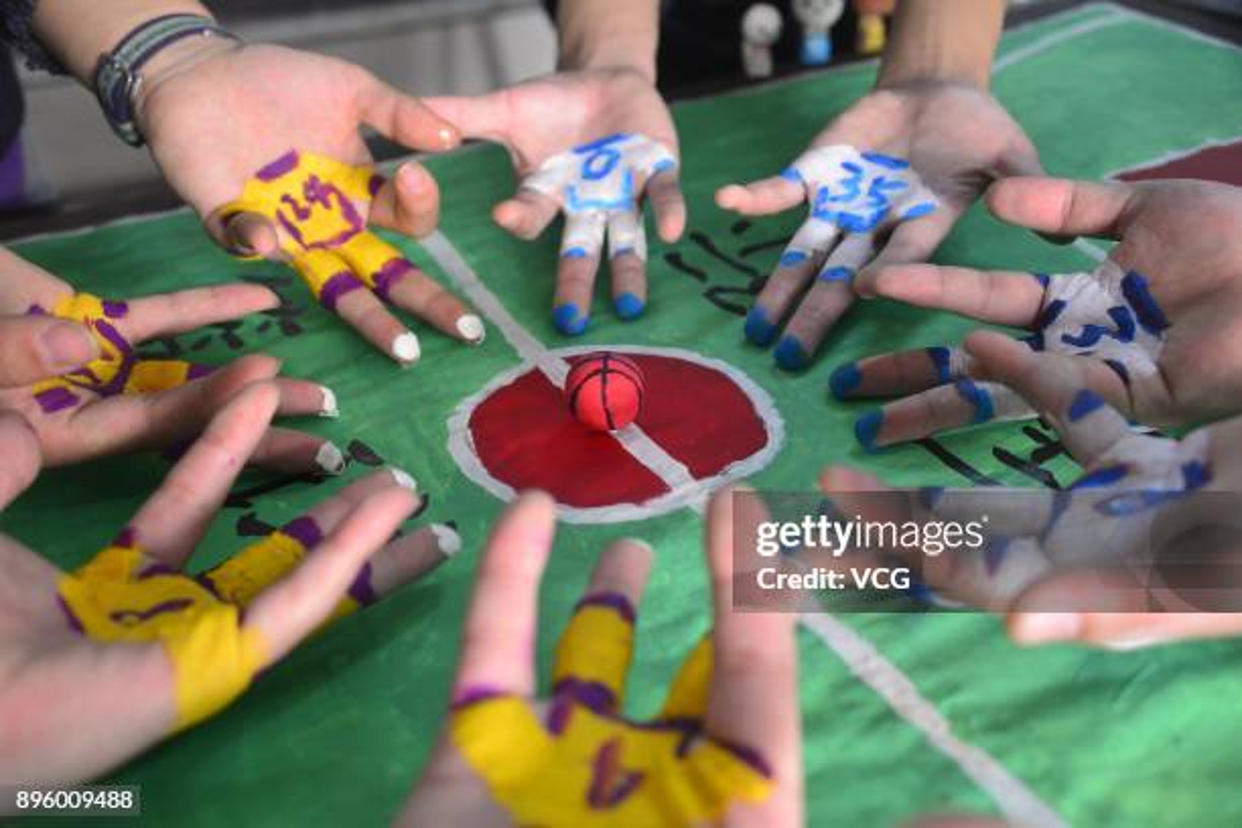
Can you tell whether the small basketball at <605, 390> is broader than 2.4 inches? no
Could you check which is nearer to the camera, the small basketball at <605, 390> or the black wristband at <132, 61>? the small basketball
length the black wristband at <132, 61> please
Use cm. 6.4 centimetres
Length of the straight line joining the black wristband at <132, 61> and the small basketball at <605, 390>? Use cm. 30.6 centimetres
